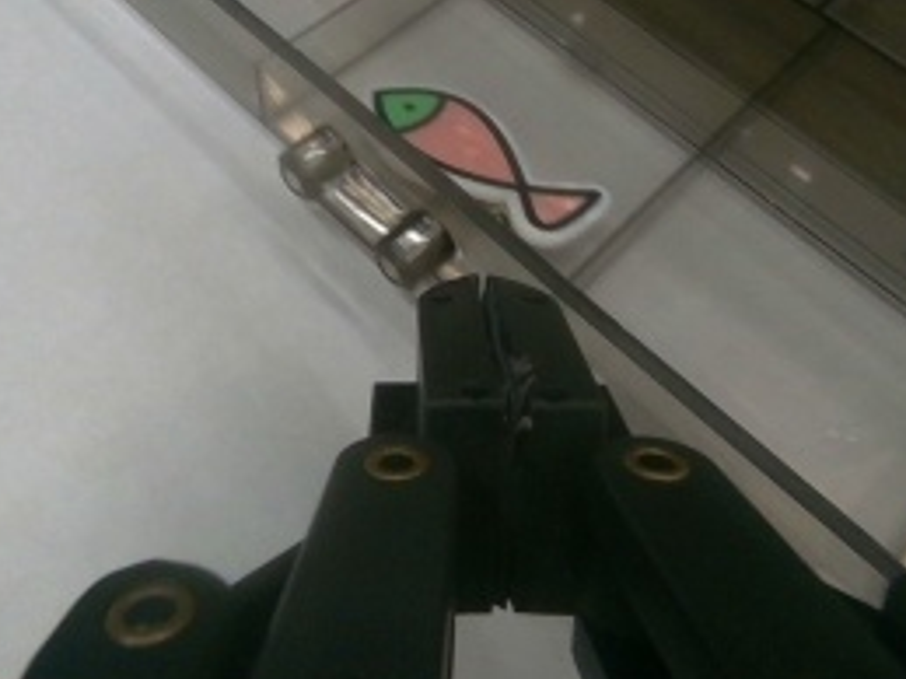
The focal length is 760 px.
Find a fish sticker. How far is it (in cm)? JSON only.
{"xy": [439, 120], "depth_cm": 16.2}
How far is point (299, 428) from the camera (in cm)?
13.2
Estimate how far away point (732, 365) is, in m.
0.145
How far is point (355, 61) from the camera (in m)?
0.170
